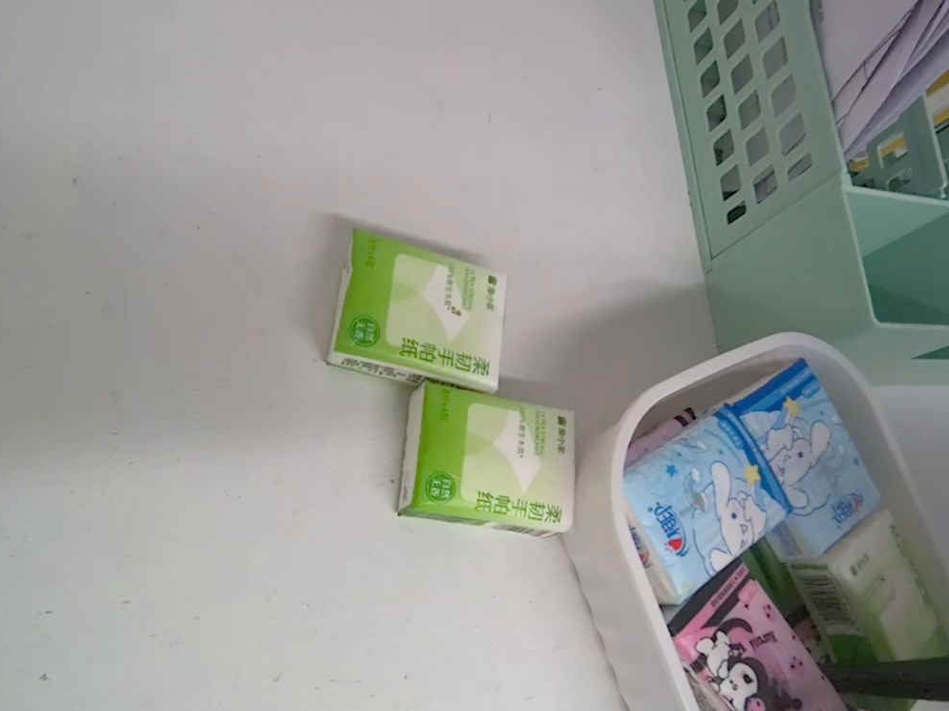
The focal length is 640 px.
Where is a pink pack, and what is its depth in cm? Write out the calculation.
Pixel: (743, 651)
Opposite edges: (725, 702), (803, 645)
Span in the image = sqrt((803 - 725)**2 + (702 - 645)**2) = 97 px
Physical span ~ 4.3 cm
Depth = focal length * physical span / span in the image = 640 * 4.3 / 97 = 28.4 cm
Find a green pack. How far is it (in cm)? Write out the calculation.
Pixel: (489, 452)
Opposite edges: (406, 447), (574, 472)
Span in the image = sqrt((574 - 406)**2 + (472 - 447)**2) = 170 px
Physical span ~ 7.6 cm
Depth = focal length * physical span / span in the image = 640 * 7.6 / 170 = 28.6 cm
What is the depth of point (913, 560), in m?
0.31
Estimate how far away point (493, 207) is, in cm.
33.7
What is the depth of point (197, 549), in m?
0.25
